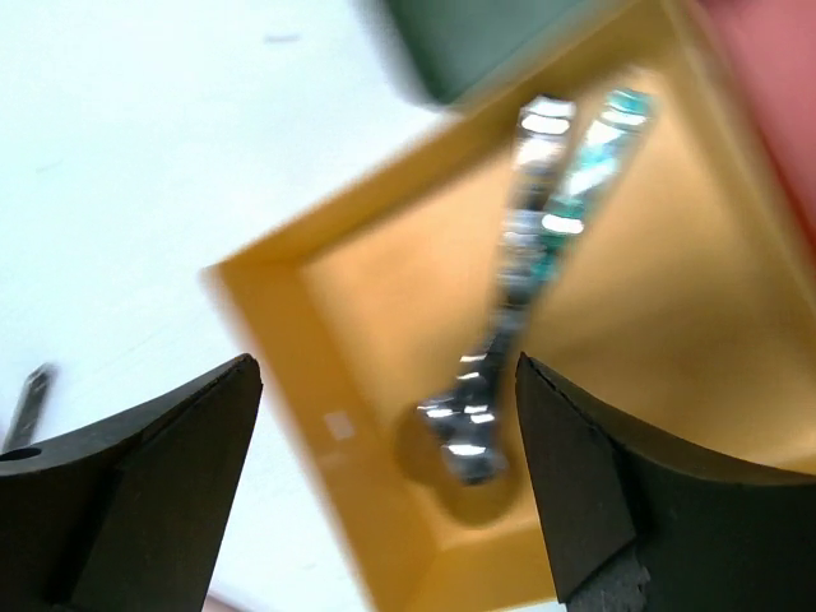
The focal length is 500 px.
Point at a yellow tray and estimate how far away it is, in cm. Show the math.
Pixel: (678, 313)
Endpoints: (304, 441), (784, 207)
Size in the image = sqrt((784 - 304)^2 + (441 - 207)^2) = 534 px
Physical size ≈ 21.6 cm
Depth = focal length * physical size / size in the image = 500 * 21.6 / 534 = 20.2 cm
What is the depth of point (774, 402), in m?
0.201
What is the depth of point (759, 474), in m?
0.067
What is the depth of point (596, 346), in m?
0.226
